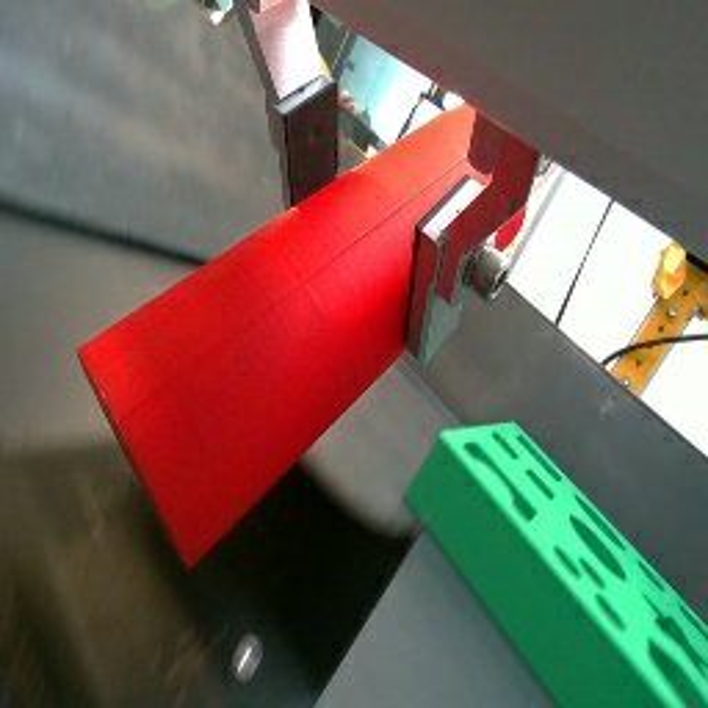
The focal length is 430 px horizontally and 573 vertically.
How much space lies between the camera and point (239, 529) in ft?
0.661

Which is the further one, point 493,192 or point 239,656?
point 239,656

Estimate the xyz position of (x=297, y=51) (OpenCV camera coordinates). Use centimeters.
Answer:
(-1.5, -6.8, 12.9)

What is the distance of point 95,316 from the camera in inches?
10.14

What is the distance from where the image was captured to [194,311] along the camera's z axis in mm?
98

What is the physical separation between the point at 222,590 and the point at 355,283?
0.118 metres

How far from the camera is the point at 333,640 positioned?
16.8 cm

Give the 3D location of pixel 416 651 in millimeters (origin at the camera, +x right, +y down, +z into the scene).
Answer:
(38, 119, 229)

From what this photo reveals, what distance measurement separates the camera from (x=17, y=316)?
21.9cm

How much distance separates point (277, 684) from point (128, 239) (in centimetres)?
28.5

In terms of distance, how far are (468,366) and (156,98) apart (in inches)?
16.68

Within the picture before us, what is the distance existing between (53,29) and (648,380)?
66.2 centimetres

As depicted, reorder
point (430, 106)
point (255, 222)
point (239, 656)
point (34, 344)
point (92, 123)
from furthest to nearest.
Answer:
point (430, 106) > point (255, 222) > point (92, 123) > point (34, 344) > point (239, 656)

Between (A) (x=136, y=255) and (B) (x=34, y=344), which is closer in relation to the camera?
(B) (x=34, y=344)

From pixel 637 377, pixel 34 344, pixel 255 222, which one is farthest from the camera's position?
pixel 637 377

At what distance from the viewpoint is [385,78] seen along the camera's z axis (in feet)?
15.376

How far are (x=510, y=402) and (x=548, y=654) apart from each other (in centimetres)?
30.0

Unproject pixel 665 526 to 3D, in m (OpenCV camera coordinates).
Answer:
(0.346, 0.141, 0.464)

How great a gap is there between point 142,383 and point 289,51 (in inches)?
3.35

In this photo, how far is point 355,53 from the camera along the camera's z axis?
4.875 meters

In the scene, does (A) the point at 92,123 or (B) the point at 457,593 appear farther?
(A) the point at 92,123

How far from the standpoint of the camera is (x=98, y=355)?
0.301 ft

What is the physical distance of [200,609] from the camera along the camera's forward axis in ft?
0.535
